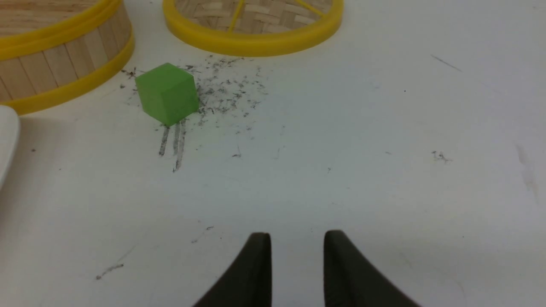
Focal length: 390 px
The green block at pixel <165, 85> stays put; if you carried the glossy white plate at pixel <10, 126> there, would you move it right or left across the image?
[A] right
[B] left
A
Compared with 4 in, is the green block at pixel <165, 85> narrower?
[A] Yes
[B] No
A
